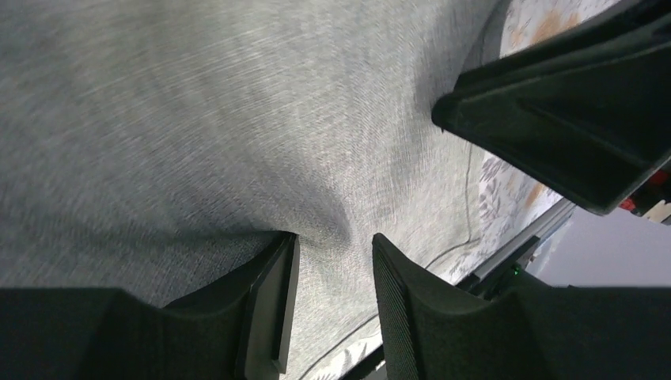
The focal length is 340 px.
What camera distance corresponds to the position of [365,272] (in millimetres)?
214

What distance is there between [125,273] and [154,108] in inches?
2.15

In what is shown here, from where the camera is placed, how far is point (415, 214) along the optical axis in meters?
0.222

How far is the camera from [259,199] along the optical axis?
130 mm

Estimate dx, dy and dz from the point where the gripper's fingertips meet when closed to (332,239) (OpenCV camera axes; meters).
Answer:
(0.000, 0.005, 0.025)

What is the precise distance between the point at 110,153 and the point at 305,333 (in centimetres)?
15.1

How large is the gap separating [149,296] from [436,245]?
21.2cm

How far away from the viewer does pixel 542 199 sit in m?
0.446

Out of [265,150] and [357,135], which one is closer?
[265,150]

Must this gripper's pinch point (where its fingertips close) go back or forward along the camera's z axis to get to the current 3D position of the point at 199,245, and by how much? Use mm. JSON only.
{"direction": "back", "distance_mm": 27}

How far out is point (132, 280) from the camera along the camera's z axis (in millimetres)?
111

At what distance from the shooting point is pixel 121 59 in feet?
0.270

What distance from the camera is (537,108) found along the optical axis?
13.3 centimetres

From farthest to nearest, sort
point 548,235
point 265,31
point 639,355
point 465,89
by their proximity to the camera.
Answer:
point 548,235 > point 465,89 > point 265,31 > point 639,355

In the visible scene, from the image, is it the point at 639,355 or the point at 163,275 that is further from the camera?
the point at 163,275

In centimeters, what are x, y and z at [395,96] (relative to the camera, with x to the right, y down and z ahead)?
(2.6, -4.4, 15.5)

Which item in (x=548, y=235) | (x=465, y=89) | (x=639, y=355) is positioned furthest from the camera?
(x=548, y=235)

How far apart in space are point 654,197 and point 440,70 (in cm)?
10.4

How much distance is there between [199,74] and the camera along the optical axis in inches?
3.76

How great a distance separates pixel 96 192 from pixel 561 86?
0.159m

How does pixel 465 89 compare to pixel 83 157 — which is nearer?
pixel 83 157

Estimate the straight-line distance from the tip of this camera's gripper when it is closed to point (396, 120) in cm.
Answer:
6.3

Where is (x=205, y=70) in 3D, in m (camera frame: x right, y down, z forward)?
(-0.037, -0.035, 0.096)

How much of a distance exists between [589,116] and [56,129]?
169 millimetres

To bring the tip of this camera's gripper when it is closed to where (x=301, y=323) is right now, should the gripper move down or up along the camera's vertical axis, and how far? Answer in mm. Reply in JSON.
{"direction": "down", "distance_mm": 55}

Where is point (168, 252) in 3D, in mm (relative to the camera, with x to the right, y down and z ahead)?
(-57, 20, 115)

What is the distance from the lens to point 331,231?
0.170 metres
